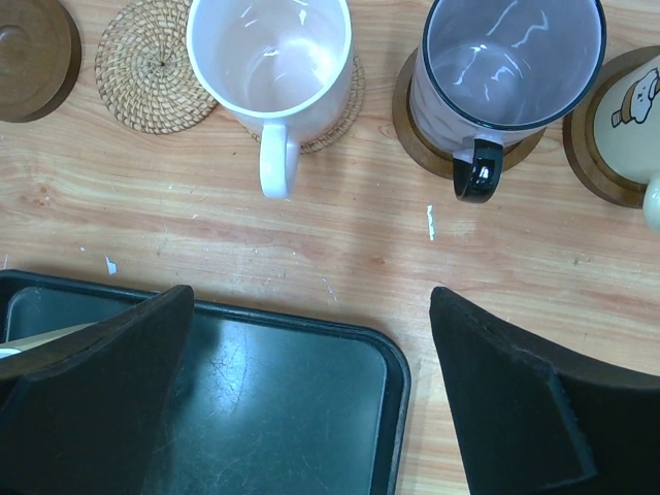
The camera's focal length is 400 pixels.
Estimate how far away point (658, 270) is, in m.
0.282
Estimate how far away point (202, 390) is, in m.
0.312
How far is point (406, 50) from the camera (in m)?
0.295
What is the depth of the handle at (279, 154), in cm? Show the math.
Real size ≈ 4.1 cm
Edges: (279, 124), (279, 198)
Apparent size = 198 - 124 = 74 px
Depth = focal length * real size / apparent size = 400 * 4.1 / 74 = 22.2 cm
